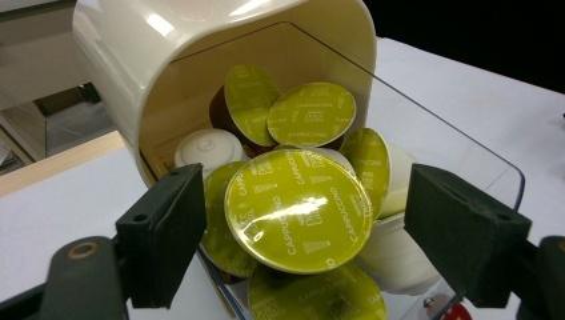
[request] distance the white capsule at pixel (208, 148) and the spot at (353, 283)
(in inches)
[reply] Around 3.8 inches.
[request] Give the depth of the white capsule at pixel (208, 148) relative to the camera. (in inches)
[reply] 6.1 inches from the camera.
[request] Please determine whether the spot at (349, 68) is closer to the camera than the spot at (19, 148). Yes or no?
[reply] yes
